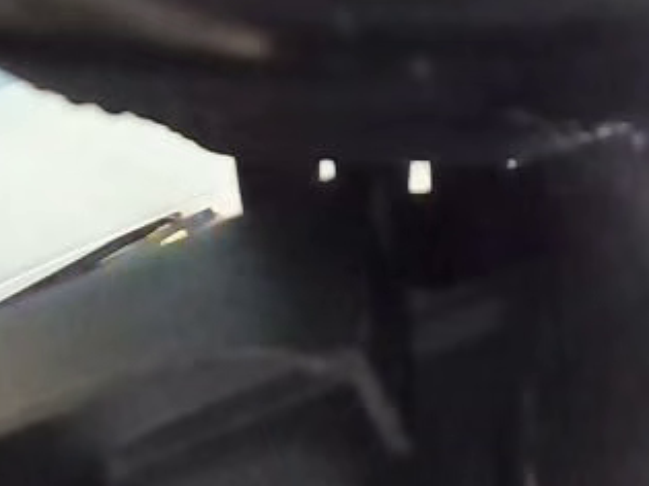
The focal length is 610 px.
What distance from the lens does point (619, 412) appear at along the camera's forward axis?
0.196 feet

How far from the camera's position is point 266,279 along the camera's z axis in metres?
0.08

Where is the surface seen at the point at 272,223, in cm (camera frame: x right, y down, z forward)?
(-0.6, -0.2, 8.3)

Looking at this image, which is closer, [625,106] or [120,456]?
[625,106]

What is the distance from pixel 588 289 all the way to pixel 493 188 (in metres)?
0.02

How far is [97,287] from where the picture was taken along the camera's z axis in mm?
89

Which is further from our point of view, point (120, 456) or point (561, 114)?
point (120, 456)

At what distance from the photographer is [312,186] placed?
0.08 metres

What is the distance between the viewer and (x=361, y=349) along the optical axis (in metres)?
0.07

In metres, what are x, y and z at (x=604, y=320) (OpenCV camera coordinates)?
(0.028, 0.008, 0.059)

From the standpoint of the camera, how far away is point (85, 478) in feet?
0.27

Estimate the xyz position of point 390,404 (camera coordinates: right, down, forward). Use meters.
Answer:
(0.008, 0.020, 0.073)

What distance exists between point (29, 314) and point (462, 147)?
0.06 m

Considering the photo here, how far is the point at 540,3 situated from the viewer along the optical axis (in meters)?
0.05

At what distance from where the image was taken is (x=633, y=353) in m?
0.06

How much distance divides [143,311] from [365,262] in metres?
0.03

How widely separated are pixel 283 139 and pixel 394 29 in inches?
0.65

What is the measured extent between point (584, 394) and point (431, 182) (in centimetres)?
2.9

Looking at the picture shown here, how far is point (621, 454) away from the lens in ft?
0.20

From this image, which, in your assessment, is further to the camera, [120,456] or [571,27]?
[120,456]
